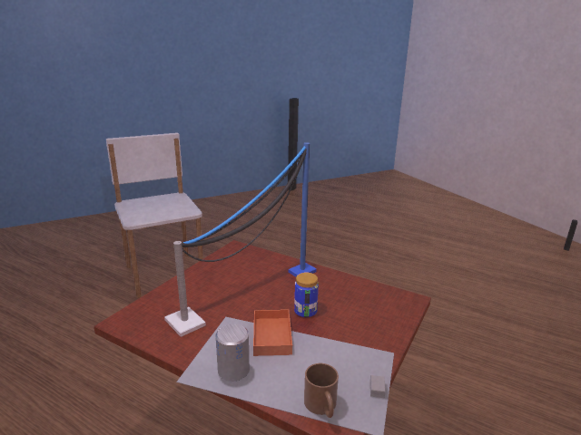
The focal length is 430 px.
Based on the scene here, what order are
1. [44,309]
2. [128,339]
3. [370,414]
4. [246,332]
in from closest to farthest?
[370,414], [246,332], [128,339], [44,309]

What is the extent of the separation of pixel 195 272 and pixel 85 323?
119.1 centimetres

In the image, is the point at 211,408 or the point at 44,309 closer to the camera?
the point at 211,408

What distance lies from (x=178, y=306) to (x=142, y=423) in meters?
0.751

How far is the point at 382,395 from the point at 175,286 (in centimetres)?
71.2

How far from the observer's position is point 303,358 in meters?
1.045

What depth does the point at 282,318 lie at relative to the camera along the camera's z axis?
118.6 centimetres

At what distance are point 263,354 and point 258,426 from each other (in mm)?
791

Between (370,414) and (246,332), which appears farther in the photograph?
(246,332)

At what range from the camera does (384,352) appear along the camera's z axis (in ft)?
3.514

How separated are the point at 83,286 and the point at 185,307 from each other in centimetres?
173.8

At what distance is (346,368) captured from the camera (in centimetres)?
101.6

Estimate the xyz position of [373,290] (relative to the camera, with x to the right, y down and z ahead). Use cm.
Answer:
(26.1, 22.9, 133.4)

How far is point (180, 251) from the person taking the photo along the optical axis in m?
1.069

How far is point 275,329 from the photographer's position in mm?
1141

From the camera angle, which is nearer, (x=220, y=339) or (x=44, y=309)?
(x=220, y=339)

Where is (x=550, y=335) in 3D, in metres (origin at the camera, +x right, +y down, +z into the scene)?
(1.359, 0.619, 2.222)

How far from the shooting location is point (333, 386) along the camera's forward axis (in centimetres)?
87.0

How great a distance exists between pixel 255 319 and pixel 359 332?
0.285 metres

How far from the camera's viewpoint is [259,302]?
1264 mm

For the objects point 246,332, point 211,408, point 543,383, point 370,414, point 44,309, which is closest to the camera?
point 370,414

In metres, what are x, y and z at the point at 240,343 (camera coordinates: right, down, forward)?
(-0.110, 0.278, 0.932)

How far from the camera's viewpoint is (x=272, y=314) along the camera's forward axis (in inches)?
46.47
